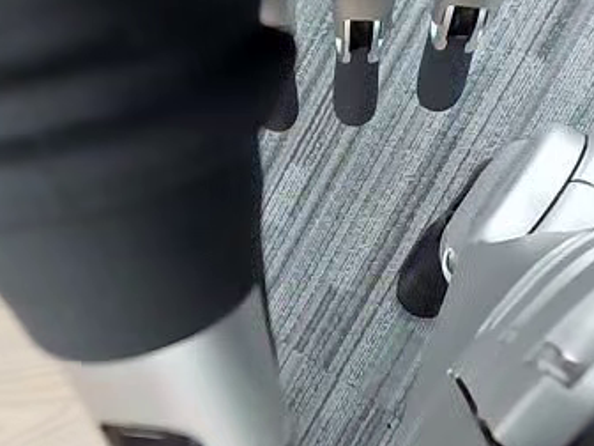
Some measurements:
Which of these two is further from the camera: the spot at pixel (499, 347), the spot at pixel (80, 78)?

spot at pixel (499, 347)

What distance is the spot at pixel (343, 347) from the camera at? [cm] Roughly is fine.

61

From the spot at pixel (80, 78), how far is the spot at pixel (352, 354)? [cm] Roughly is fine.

59

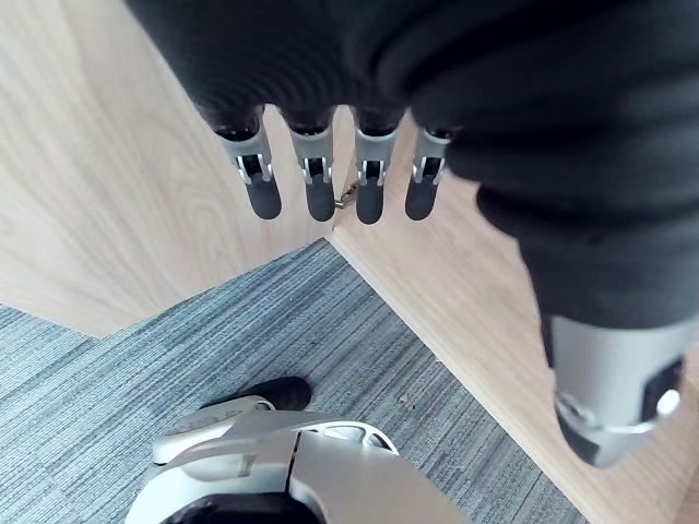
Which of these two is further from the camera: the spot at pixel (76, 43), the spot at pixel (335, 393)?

spot at pixel (335, 393)

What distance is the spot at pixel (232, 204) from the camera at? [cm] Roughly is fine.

39

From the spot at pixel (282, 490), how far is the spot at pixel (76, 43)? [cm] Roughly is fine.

24

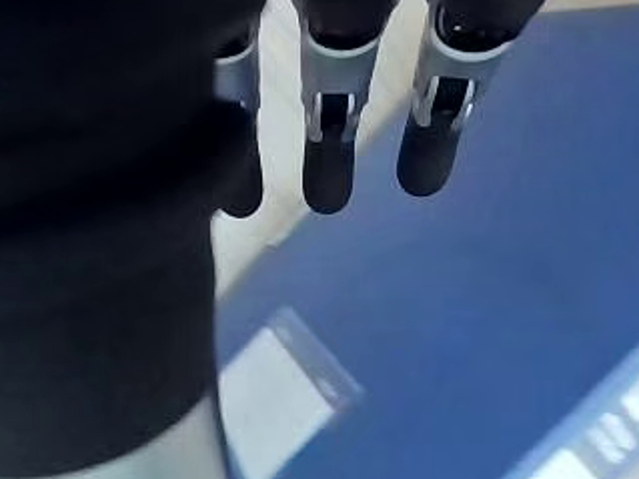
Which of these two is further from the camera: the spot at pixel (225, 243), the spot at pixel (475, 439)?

spot at pixel (225, 243)

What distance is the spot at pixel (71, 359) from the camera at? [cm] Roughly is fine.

5

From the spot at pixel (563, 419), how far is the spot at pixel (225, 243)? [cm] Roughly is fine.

24

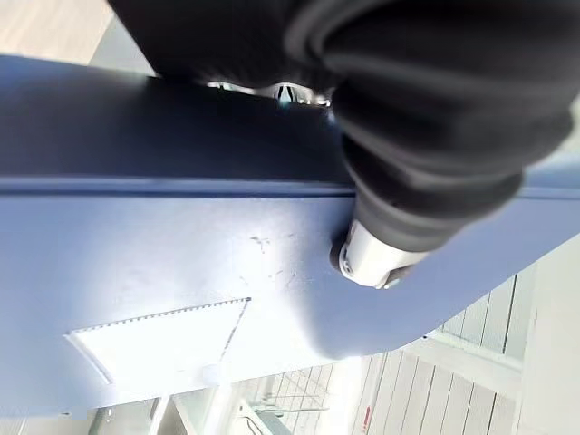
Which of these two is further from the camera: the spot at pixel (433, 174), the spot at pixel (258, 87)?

spot at pixel (258, 87)

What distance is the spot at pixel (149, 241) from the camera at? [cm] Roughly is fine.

7

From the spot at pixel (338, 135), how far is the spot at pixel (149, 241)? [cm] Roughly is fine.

6

